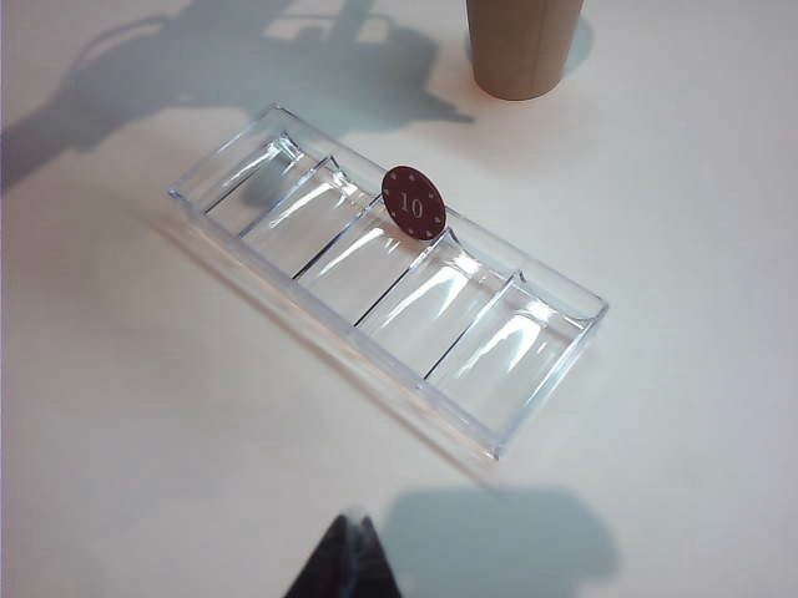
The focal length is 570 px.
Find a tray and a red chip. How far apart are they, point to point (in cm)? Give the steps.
Tray: pixel (469, 324), depth ≈ 25.8 cm
Red chip: pixel (412, 198), depth ≈ 26.5 cm
Difference in the image plane ≈ 6.4 cm
Depth difference = 26.5 - 25.8 = 0.7 cm
Total distance = sqrt(difference in the image plane^2 + depth difference^2) = sqrt(6.4^2 + 0.7^2) = 6.4 cm
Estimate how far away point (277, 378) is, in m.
0.255
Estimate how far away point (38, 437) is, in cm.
25.3
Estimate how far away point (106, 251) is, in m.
0.302
